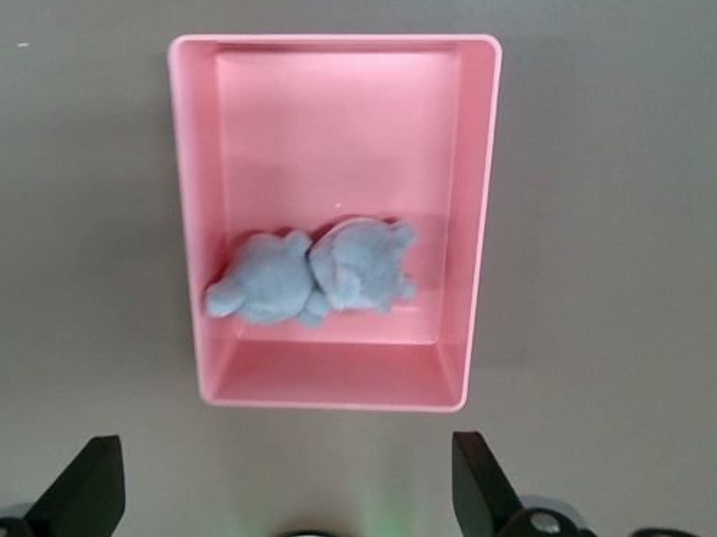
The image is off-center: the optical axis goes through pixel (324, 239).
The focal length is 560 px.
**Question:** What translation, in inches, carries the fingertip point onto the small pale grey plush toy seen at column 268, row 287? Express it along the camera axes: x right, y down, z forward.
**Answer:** -1.6, -0.7, 13.4

